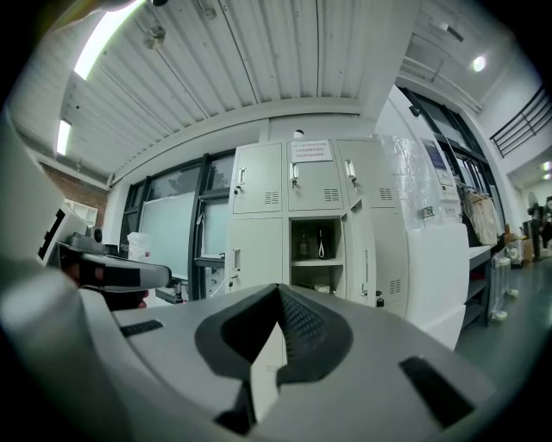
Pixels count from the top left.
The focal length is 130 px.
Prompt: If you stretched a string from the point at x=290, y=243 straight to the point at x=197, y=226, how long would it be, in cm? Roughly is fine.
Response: 143

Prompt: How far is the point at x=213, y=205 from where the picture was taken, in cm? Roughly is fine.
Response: 161

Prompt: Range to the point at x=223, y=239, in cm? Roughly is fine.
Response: 149

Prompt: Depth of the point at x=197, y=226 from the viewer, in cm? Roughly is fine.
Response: 152

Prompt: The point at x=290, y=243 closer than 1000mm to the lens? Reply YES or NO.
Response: YES.

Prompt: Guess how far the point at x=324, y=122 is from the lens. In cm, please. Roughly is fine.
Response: 122

